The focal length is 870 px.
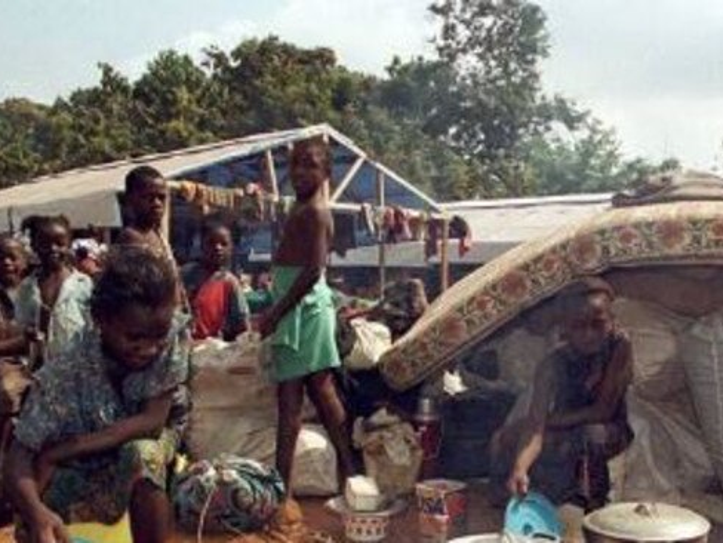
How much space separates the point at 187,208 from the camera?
10809mm

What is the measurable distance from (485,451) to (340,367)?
95 centimetres

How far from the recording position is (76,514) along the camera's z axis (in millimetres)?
2416

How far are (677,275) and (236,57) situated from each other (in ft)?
85.8

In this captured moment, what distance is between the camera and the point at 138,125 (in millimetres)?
25566

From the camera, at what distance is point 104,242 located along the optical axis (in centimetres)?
921

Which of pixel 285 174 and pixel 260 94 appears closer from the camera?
pixel 285 174

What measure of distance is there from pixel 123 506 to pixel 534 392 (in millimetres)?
2076

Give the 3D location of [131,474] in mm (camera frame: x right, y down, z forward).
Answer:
(-626, 550, 2378)

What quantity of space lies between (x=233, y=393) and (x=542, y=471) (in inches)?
68.9

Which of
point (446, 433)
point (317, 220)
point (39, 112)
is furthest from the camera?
point (39, 112)

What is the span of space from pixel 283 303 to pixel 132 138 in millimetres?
21502

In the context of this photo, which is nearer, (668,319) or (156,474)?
(156,474)

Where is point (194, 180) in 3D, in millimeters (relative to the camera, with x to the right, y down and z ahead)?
(-1866, -1021, 9778)

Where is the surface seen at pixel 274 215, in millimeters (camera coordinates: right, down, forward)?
(-847, -544, 8517)

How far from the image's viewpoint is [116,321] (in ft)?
7.19

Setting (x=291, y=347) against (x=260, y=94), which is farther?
(x=260, y=94)

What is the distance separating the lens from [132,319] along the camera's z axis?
2.18 m

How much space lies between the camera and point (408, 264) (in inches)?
721

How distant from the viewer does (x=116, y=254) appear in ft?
7.53

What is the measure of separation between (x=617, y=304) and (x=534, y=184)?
957 inches

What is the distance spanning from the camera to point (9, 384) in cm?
467

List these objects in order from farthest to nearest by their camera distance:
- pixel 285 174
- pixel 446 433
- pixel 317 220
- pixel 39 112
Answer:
1. pixel 39 112
2. pixel 285 174
3. pixel 446 433
4. pixel 317 220
